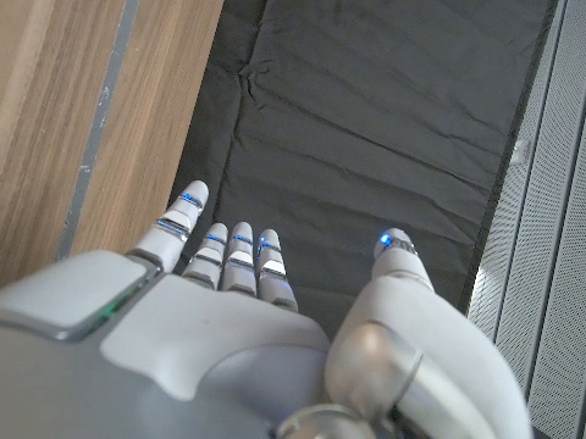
Is pixel (318, 124) more distant from the camera than 40 cm? (yes/no)
Yes
I need to know: is pixel (280, 51) over 83 cm from the camera? (yes/no)
No
What depth would a depth sensor at the camera report for pixel (299, 110) in centimeters? Tell me briefly.
Looks like 63.8 cm.
Quick one: depth of pixel (538, 285) in centimeters? Answer in a sentence.
Its depth is about 124.4 cm.
